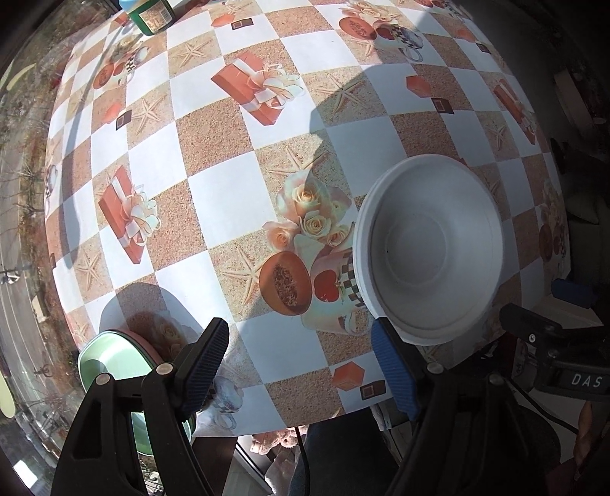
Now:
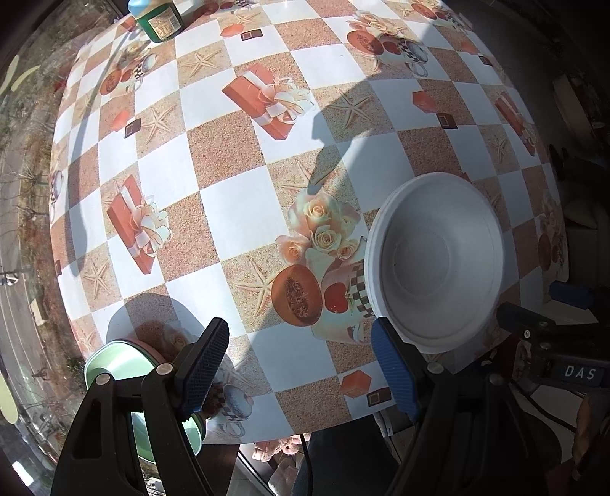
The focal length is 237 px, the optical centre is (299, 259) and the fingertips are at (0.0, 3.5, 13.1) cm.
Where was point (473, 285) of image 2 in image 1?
[471, 273]
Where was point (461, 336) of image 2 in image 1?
[458, 327]
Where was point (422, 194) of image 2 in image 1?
[415, 178]
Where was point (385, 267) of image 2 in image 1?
[377, 254]
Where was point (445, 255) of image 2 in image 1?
[441, 243]
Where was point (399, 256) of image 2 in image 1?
[392, 242]
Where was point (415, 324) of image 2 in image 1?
[409, 315]
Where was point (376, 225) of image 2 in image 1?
[364, 209]
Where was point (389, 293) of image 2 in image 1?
[380, 282]
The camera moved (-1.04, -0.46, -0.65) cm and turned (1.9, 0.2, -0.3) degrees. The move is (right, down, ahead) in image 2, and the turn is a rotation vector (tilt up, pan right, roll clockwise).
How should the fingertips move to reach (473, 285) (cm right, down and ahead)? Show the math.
Match in image 1: (471, 273)
Lens distortion: too large to triangulate
Depth by eye ≈ 17.6 cm
Right of the camera ≈ 16.3 cm
Down from the camera ≈ 2.4 cm
Offset = (right, down, depth) - fingertips = (16.3, 2.4, 17.6) - (0.0, 3.5, 13.1) = (16.3, -1.1, 4.5) cm
Is that point where the fingertips would close? no
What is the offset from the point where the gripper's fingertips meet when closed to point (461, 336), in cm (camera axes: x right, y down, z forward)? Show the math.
Match in image 1: (458, 327)
Lens distortion: too large to triangulate
Depth by eye ≈ 16.2 cm
Right of the camera ≈ 14.0 cm
Down from the camera ≈ 6.7 cm
Offset = (right, down, depth) - fingertips = (14.0, 6.7, 16.2) - (0.0, 3.5, 13.1) = (14.0, 3.2, 3.1) cm
Is that point where the fingertips would close? no
